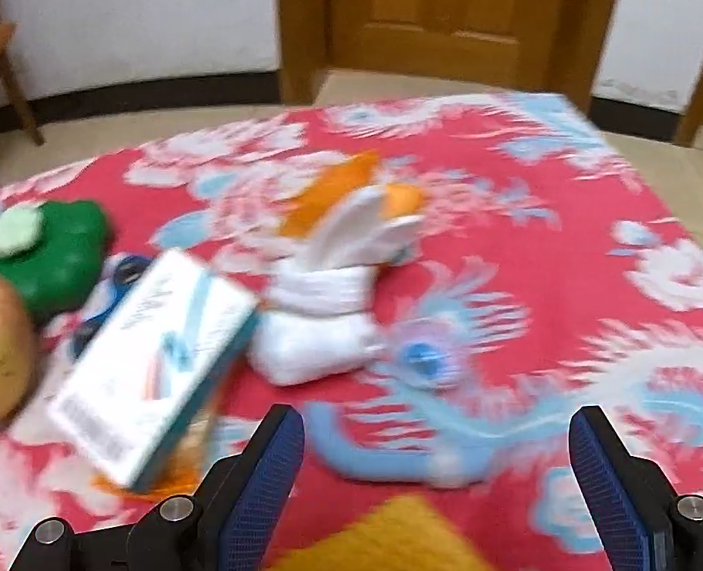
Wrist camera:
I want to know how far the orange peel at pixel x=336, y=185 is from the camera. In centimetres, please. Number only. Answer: 19.6
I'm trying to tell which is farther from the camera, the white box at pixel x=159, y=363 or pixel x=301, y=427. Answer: white box at pixel x=159, y=363
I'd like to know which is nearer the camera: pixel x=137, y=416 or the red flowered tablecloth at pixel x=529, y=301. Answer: pixel x=137, y=416
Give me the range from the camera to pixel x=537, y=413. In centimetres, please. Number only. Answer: 18.8
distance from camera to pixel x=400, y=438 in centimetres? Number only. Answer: 18.7
